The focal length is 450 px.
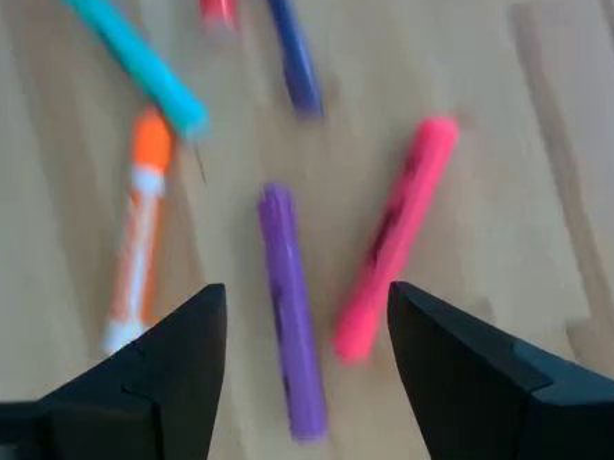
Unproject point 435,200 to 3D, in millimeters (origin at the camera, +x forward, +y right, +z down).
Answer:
(228, 63, -15)

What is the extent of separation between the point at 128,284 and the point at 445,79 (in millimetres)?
186

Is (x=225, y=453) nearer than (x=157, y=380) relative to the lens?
No

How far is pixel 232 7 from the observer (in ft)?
0.727

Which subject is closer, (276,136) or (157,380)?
(157,380)

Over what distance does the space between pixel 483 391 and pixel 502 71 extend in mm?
199

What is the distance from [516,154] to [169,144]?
17.1 cm

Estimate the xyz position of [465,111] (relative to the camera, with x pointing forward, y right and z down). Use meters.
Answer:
(0.228, 0.077, -0.058)

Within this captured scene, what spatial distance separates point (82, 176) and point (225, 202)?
0.079m

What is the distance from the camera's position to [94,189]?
0.764 ft

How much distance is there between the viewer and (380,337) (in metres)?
0.227

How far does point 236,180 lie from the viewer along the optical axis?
0.231 meters

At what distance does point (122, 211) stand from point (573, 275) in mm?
227

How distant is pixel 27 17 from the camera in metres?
0.235

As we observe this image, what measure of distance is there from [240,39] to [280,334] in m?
0.151

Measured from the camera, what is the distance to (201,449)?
8.1 centimetres

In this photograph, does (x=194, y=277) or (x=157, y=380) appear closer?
(x=157, y=380)

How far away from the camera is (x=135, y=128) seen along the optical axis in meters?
0.232

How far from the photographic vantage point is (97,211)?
232mm

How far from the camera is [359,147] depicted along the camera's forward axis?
22.9 centimetres

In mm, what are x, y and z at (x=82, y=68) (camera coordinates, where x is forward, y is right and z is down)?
(234, -121, -87)
